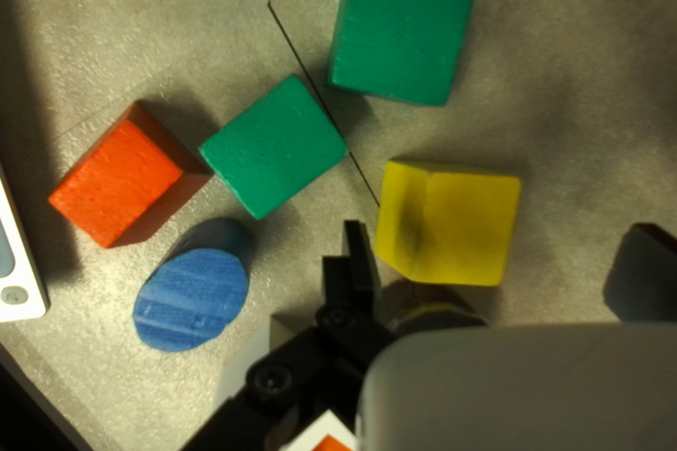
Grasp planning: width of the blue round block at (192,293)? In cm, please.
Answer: ~4.2 cm
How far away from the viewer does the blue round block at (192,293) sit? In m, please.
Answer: ~0.152 m
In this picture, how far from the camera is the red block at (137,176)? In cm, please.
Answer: ~15.2 cm
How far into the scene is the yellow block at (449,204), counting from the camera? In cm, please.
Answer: ~15.5 cm
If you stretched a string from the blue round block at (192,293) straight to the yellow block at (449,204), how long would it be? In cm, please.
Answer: ~9.3 cm
